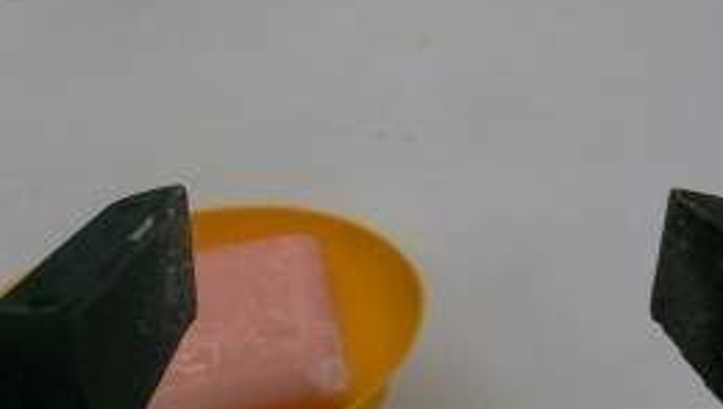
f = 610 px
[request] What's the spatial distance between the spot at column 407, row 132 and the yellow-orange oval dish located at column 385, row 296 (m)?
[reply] 0.116 m.
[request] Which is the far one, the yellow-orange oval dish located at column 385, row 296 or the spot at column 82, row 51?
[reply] The spot at column 82, row 51.
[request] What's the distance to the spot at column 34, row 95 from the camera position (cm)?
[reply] 28.7 cm.
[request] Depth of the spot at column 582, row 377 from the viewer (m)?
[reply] 0.216 m.
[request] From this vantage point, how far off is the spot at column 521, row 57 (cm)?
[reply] 31.4 cm.
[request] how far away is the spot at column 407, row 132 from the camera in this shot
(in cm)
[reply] 28.0 cm.
